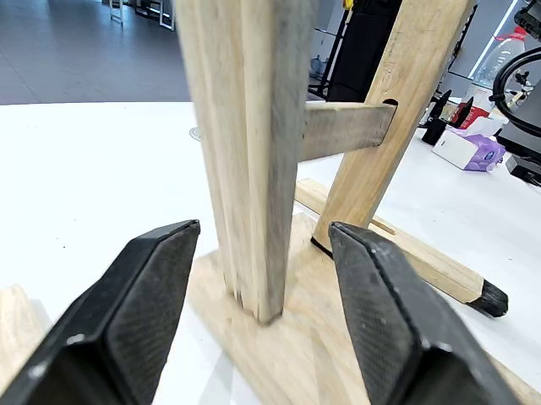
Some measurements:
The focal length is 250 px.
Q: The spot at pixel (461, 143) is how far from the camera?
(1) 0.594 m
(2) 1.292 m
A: (1) 0.594 m
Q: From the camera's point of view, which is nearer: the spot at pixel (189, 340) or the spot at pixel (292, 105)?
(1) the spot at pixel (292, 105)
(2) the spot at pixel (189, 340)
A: (1) the spot at pixel (292, 105)
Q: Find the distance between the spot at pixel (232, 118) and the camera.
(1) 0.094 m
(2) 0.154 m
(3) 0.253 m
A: (1) 0.094 m
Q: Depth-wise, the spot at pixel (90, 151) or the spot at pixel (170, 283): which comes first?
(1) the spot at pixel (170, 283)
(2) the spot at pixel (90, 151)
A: (1) the spot at pixel (170, 283)
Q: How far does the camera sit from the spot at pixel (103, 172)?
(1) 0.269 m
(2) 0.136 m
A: (1) 0.269 m
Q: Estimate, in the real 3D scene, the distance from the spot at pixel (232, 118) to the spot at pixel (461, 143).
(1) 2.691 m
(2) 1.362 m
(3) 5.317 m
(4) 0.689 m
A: (4) 0.689 m
